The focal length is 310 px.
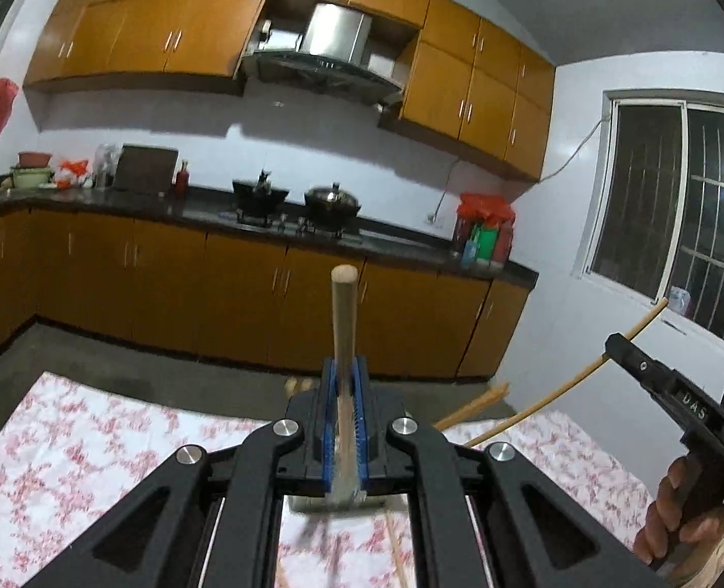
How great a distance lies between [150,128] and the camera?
55.71 inches

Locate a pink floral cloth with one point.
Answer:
[92,465]

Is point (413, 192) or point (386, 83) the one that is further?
point (413, 192)

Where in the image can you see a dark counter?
(193,206)

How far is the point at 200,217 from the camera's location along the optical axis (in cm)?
126.7

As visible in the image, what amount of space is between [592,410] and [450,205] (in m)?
1.644

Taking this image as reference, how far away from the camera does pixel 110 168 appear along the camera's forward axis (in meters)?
1.351

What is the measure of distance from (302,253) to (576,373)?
63.60 inches

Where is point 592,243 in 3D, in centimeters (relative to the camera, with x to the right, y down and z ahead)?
(140.6, -29.6, 151.0)

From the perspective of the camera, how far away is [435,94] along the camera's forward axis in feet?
4.847

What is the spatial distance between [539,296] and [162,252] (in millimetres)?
2145

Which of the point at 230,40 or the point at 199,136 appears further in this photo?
the point at 199,136

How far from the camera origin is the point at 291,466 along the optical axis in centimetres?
6.8

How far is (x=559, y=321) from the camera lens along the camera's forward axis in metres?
1.619

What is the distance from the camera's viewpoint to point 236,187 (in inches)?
56.51

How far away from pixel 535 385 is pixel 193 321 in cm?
199.0

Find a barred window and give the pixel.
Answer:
(676, 221)

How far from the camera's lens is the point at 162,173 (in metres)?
1.505

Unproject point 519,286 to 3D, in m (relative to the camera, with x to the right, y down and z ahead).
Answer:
(1.011, -0.041, 1.830)

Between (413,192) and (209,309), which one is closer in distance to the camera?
(209,309)

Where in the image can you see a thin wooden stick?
[546,401]
